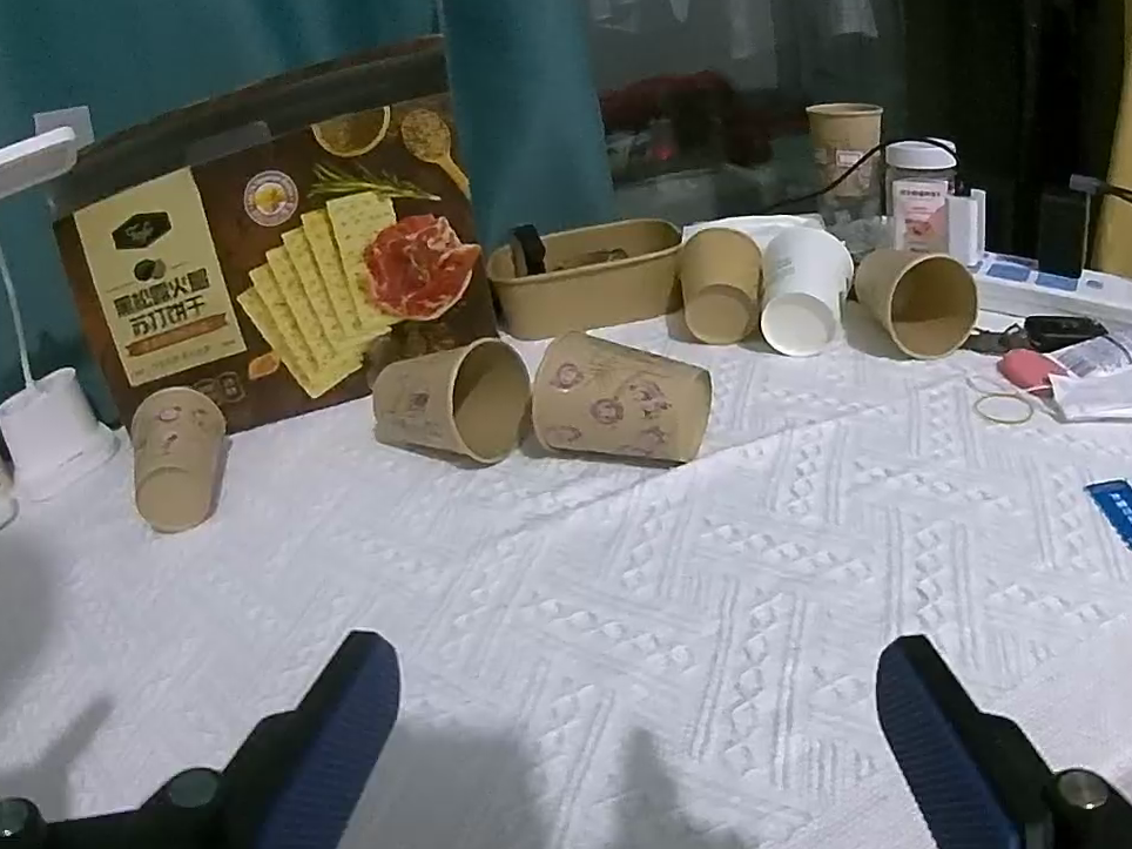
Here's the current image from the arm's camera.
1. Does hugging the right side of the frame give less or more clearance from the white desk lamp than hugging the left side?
More
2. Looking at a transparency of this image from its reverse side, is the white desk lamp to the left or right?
Right
